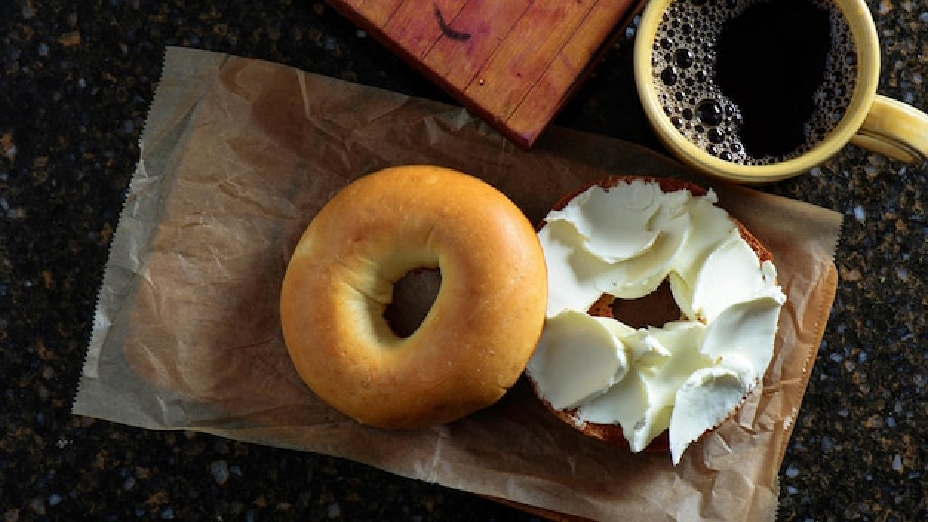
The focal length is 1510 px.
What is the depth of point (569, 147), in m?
0.580
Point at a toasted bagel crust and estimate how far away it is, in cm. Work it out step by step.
Location: (607, 310)
Opposite edges: (595, 438), (672, 180)
Size in pixels = √((672 - 595)² + (438 - 180)²) = 269 px
Real size ≈ 9.9 cm
Depth = focal length × real size / size in pixels = 1510 × 9.9 / 269 = 55.6 cm
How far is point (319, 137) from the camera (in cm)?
58.4
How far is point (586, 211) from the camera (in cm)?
56.3
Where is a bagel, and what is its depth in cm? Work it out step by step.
Location: (651, 313)
Opposite edges: (648, 450), (654, 180)
Size in pixels = √((654 - 648)² + (450 - 180)²) = 270 px
Real size ≈ 9.9 cm
Depth = focal length × real size / size in pixels = 1510 × 9.9 / 270 = 55.4 cm
